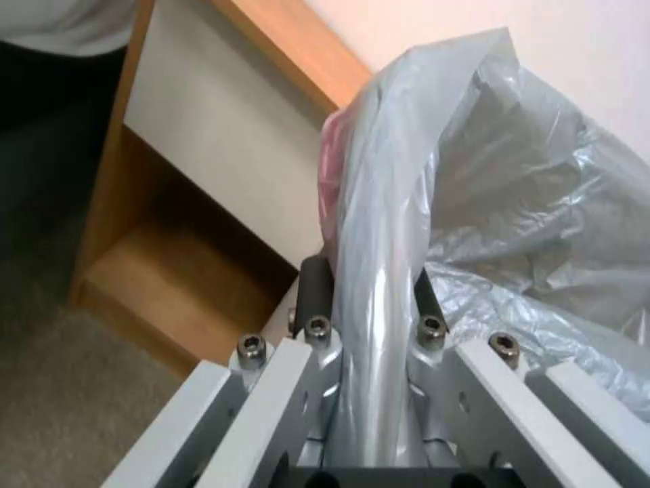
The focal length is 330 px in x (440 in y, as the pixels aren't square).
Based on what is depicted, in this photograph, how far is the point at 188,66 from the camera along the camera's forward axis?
0.328m

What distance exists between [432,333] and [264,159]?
0.289 m

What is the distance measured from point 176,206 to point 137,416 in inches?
12.55

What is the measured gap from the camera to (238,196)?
0.379m

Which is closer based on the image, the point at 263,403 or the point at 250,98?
the point at 263,403

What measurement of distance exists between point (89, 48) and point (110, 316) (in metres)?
0.330

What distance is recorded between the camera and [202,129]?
1.155 ft

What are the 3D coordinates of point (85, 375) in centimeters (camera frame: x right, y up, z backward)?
(-35.4, -14.8, -48.6)

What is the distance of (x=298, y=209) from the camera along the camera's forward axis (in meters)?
0.375

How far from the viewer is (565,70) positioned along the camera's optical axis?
58.3 cm

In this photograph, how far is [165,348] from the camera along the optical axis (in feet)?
1.795

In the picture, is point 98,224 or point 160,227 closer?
point 98,224

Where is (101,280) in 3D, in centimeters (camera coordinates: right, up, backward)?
(-34.3, -4.3, -50.5)

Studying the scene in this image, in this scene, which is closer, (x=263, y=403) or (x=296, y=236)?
(x=263, y=403)

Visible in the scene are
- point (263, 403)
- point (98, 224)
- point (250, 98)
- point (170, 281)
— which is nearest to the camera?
point (263, 403)

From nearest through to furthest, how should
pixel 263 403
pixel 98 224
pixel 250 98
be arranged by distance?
1. pixel 263 403
2. pixel 250 98
3. pixel 98 224

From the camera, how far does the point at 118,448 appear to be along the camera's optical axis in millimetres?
464

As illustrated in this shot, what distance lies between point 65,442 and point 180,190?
0.402 metres

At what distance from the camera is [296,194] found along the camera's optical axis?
1.208ft

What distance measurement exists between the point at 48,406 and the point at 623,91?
3.244 feet

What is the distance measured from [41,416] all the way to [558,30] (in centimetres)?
90.6

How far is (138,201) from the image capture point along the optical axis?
55.5 cm

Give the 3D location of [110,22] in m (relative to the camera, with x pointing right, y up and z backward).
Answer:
(-0.214, 0.166, -0.329)
